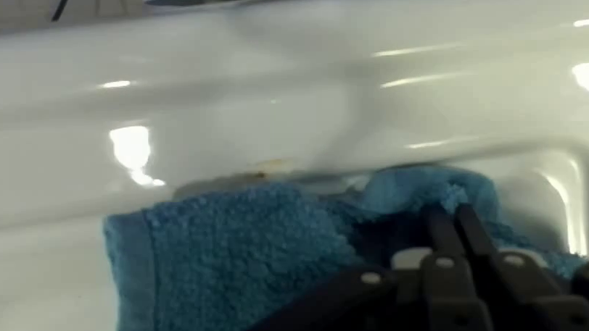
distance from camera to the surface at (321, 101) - 161 millimeters
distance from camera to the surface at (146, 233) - 141 millimeters
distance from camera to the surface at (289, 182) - 152 millimeters
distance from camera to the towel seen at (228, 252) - 140 millimeters
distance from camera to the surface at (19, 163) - 165 millimeters
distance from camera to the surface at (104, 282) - 184 millimeters
